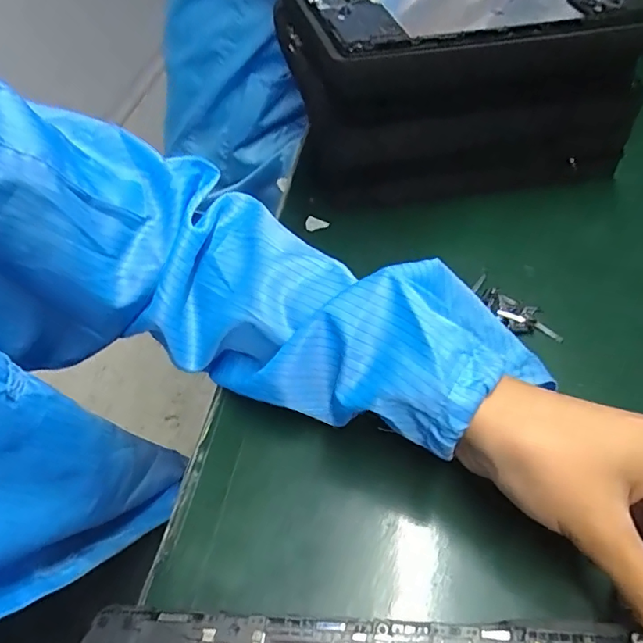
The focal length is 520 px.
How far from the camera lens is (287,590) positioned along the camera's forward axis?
0.245 m

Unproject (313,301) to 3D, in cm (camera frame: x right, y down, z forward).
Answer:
(-0.4, -1.0, 28.3)

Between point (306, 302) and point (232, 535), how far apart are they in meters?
0.126

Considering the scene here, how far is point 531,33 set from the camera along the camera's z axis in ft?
1.141

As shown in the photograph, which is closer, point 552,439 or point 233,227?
point 552,439

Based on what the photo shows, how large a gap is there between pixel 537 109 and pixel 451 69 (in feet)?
0.262

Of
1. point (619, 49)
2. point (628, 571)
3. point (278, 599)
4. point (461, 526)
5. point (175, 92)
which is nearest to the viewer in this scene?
point (628, 571)

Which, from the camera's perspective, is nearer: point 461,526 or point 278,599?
point 278,599

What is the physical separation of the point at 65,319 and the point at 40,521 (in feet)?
0.368

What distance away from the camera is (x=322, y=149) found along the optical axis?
421 mm

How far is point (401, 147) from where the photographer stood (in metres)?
0.392

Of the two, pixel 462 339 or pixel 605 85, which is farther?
pixel 605 85

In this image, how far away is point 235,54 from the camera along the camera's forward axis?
2.390 ft

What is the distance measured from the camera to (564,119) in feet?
1.269

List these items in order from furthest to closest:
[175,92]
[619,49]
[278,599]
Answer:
[175,92], [619,49], [278,599]

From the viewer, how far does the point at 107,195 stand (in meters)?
0.290

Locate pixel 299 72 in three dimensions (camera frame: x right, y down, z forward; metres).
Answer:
(-0.016, -0.183, 0.388)

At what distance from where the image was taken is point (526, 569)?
0.912 ft

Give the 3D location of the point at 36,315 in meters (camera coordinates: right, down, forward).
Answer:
(-0.166, -0.003, 0.306)

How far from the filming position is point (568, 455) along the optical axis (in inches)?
8.37

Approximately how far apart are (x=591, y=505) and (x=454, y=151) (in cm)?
28.4

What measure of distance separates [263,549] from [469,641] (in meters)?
0.103

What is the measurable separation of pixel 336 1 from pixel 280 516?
330 millimetres
